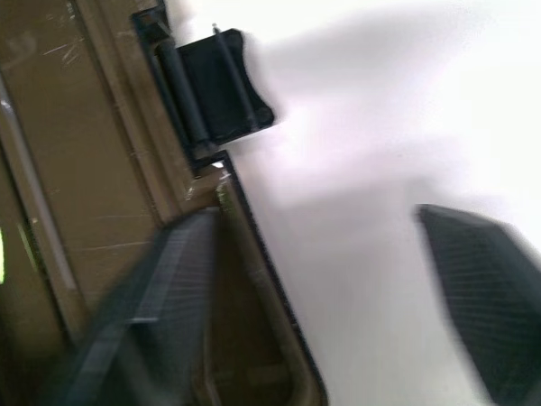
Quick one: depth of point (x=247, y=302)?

About 0.10 m from the camera.

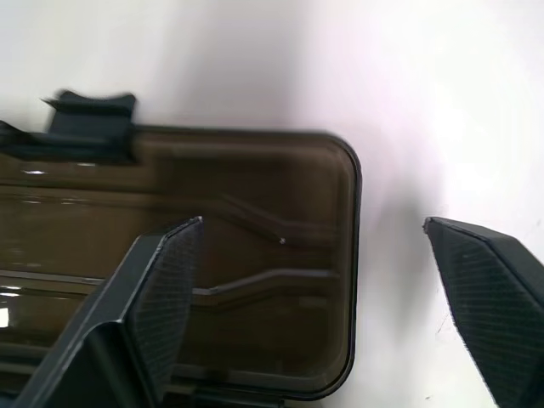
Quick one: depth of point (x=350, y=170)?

About 0.11 m from the camera.

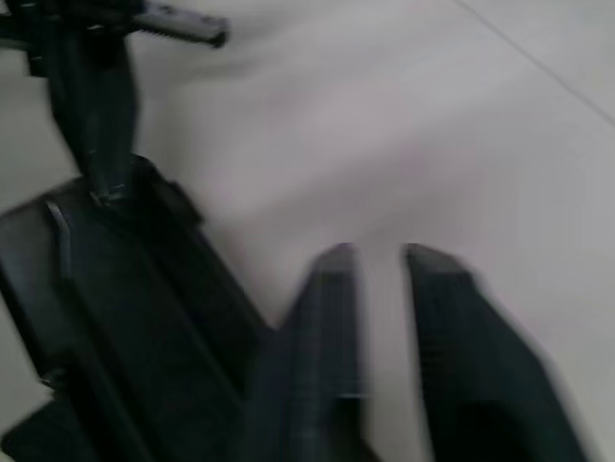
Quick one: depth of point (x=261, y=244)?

About 0.22 m from the camera.

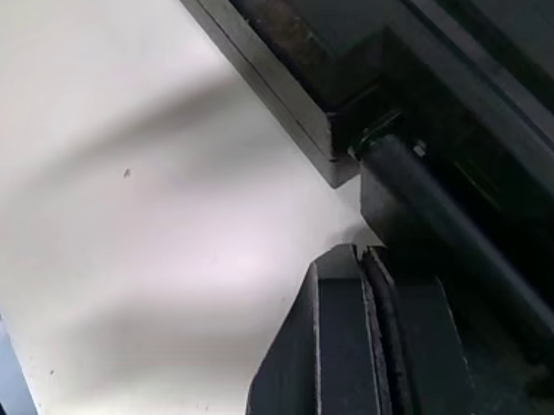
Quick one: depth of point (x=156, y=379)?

About 0.10 m from the camera.

